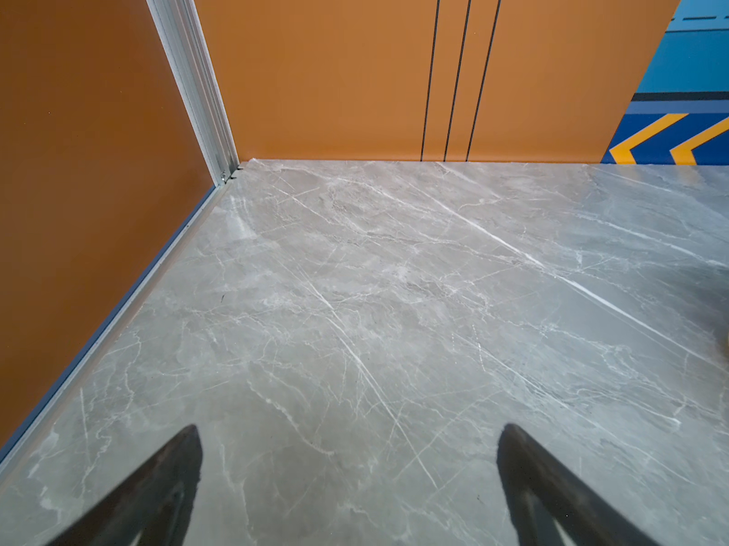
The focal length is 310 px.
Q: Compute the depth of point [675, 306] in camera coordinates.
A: 279 millimetres
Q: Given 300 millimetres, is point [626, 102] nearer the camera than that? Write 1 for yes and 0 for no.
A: 0
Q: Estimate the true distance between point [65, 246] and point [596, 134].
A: 680 millimetres
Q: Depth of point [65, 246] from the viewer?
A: 281 millimetres
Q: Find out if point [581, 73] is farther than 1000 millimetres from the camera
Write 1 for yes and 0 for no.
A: 0
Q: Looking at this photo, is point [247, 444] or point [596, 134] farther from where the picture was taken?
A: point [596, 134]
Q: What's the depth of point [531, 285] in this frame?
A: 301 millimetres
